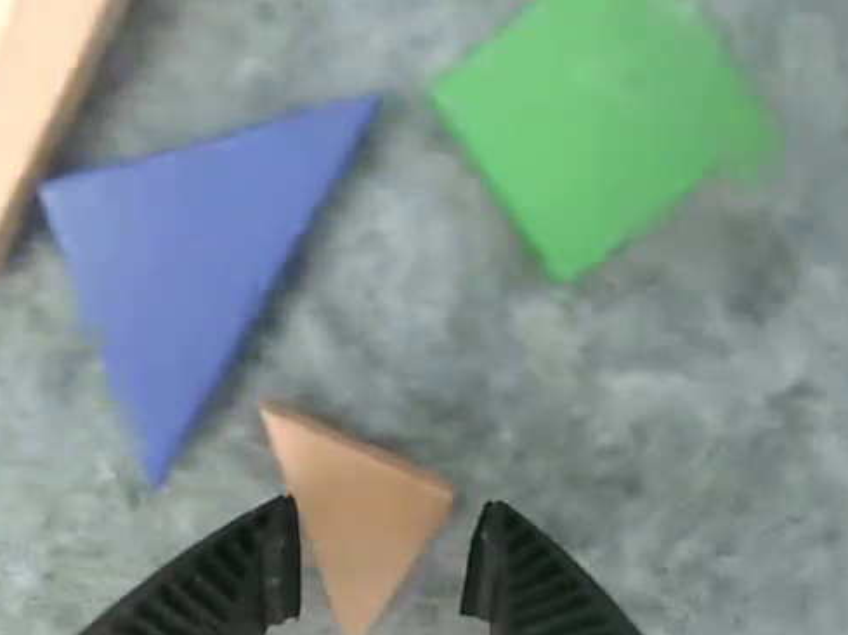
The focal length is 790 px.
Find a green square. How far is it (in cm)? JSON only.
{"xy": [602, 106], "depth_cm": 11.8}
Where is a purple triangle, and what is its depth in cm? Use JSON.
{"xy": [177, 240], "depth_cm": 11.8}
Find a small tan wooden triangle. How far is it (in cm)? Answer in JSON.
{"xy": [370, 505], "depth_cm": 13.2}
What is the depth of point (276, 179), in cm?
11.6
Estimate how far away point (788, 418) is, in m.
0.140
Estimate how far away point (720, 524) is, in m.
0.147
